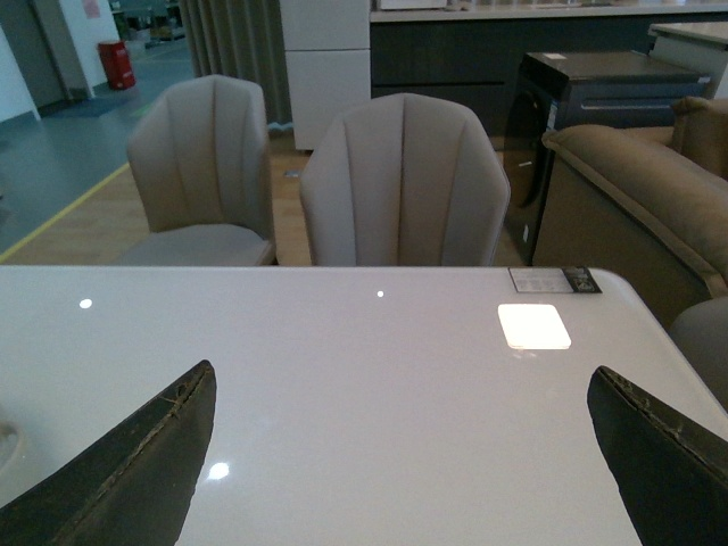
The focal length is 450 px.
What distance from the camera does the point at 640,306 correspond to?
0.724 metres

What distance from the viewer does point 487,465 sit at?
1.607ft

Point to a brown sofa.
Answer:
[637,192]

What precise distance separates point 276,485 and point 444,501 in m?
0.174

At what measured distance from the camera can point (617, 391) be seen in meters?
0.090

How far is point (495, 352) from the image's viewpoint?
63.8 centimetres

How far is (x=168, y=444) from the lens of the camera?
0.079 m

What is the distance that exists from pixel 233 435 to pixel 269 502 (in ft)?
0.323

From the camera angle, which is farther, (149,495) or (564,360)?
(564,360)

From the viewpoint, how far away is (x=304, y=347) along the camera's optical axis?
65.4 centimetres

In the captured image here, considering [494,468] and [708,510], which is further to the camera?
[494,468]

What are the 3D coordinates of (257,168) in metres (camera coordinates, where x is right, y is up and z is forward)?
(-0.308, 0.316, 1.304)

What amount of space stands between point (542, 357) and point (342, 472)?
1.053 ft

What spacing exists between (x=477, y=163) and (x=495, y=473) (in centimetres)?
65.6

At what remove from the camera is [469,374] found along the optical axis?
23.74 inches

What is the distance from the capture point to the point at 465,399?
1.862ft

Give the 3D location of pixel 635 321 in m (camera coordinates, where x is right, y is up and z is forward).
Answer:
(0.417, -0.066, 0.692)

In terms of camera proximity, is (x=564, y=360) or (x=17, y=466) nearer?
(x=17, y=466)
